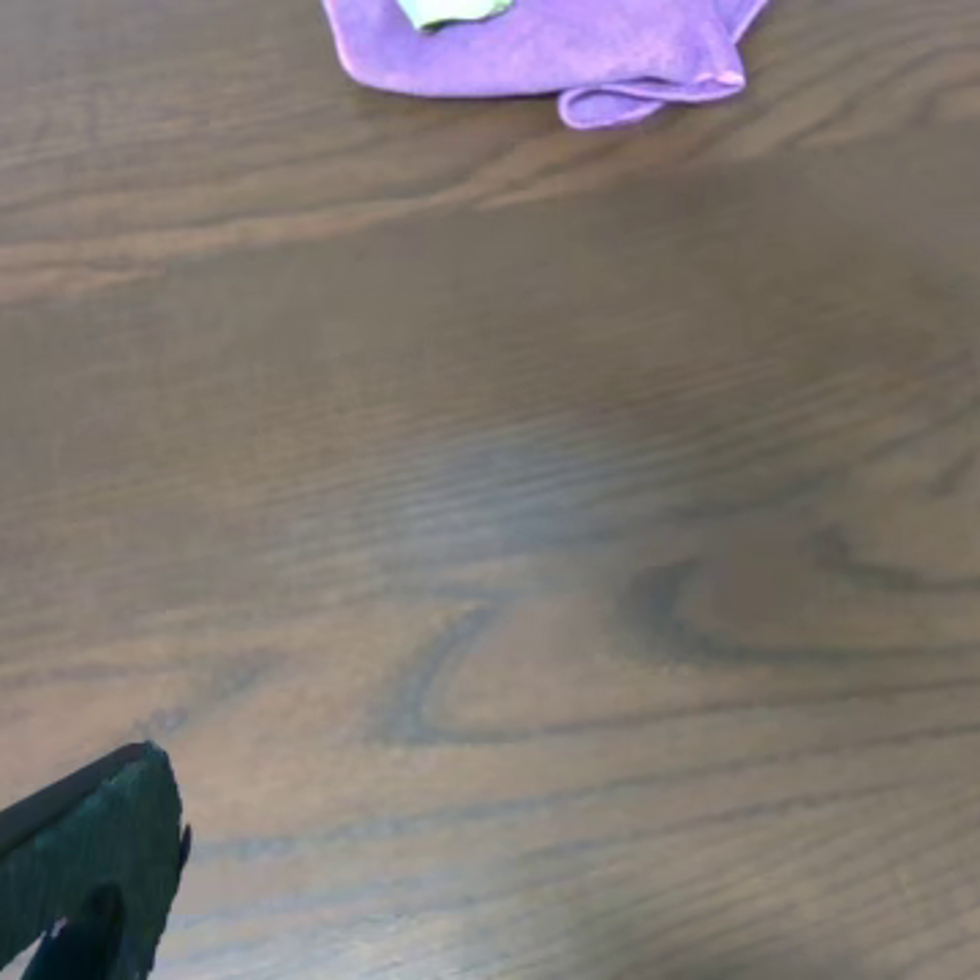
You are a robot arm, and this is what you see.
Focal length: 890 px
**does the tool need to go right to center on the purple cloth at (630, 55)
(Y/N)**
Y

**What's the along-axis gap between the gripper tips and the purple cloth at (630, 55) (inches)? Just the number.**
13.9

